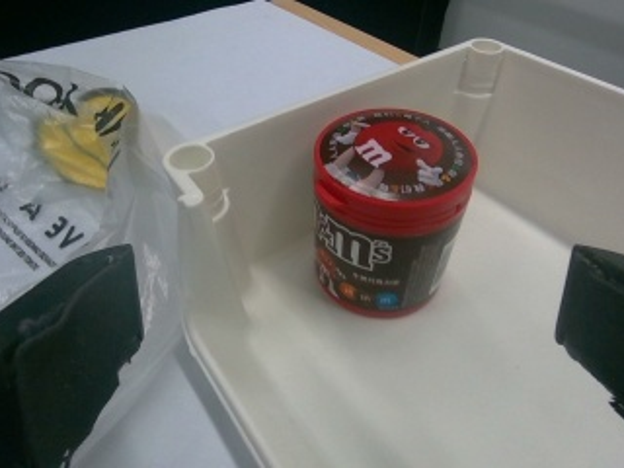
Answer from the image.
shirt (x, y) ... No shirt in view
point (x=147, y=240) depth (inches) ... 6.4
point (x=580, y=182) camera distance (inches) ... 8.5
